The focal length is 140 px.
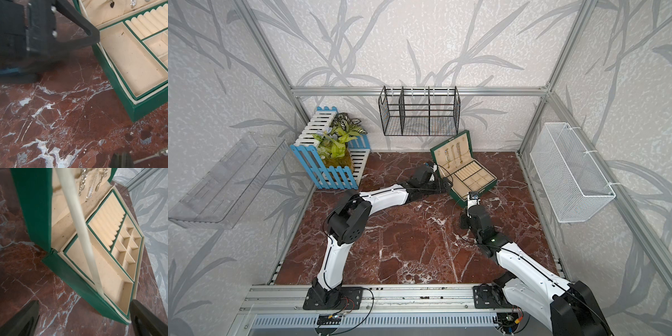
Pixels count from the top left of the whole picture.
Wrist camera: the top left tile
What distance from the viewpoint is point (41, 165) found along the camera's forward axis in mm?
230

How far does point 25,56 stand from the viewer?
0.144 meters

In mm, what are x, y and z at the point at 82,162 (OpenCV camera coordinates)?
(1, 109, 212)

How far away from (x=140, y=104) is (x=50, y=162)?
159 mm

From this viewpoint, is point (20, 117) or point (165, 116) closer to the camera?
point (165, 116)

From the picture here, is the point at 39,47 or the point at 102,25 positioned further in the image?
the point at 102,25

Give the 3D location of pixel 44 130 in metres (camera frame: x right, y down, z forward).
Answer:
(-0.062, 0.073, 0.258)

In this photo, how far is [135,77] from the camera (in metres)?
0.210

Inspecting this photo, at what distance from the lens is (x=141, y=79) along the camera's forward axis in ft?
0.671

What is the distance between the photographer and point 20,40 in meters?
0.143

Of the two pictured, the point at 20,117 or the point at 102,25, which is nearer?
the point at 102,25

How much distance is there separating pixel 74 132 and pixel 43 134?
52 mm

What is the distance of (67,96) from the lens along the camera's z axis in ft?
0.918

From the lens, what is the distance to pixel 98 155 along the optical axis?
209mm

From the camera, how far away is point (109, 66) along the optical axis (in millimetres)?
215

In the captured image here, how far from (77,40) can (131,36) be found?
13.2 cm

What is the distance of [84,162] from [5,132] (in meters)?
0.150
